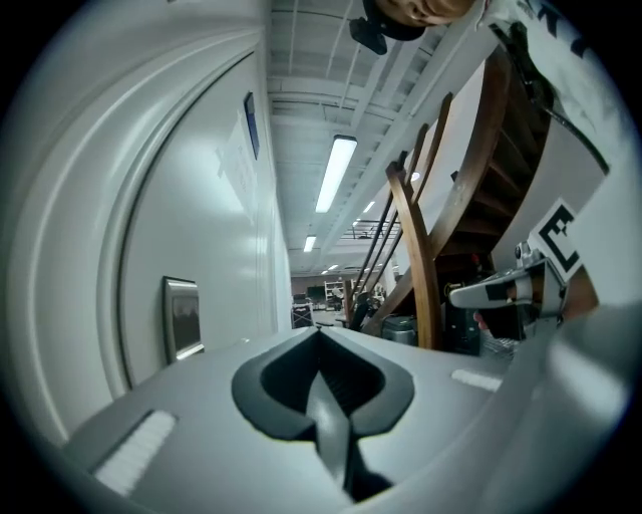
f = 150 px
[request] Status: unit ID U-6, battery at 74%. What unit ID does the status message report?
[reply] The reported unit ID is U-6.
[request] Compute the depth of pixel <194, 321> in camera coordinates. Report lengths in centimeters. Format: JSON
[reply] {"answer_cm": 17.6}
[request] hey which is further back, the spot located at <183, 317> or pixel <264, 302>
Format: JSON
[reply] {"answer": "pixel <264, 302>"}
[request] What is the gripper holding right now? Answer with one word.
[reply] Nothing
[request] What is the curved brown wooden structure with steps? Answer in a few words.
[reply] A wooden staircase
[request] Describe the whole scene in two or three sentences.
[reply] A wide-angle view looks past a pale gripper down an indoor space with a white ceiling and long bright lights. A white door is on the left, and a wooden staircase rises on the right. Part of a person's face shows at the top, and a black-and-white square marker is visible at the right.
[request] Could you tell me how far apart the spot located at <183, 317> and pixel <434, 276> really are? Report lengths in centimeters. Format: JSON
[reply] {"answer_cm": 142.9}
